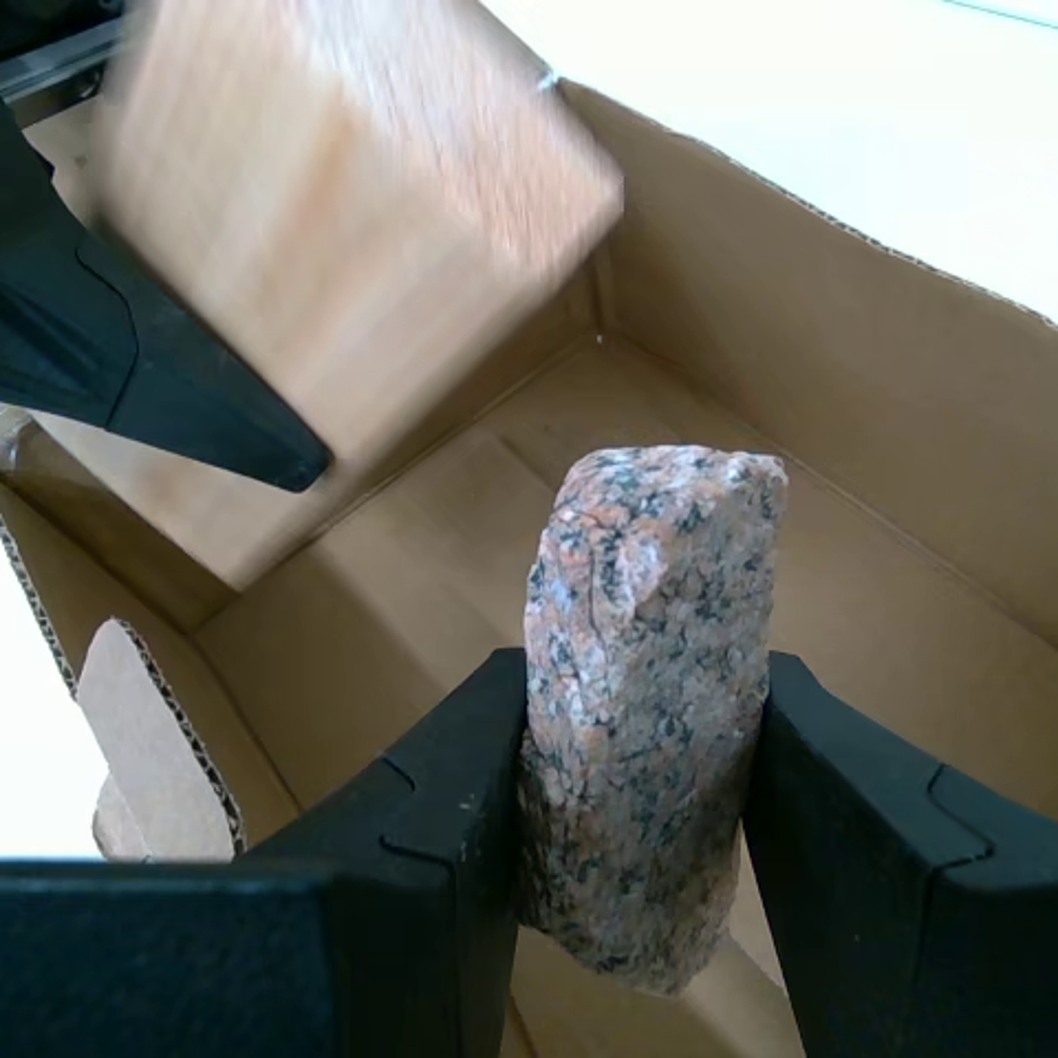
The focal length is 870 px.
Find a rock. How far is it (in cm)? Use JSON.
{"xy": [649, 605], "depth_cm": 7.7}
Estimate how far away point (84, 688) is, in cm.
16.6
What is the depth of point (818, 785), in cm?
7.6
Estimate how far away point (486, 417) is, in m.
0.329
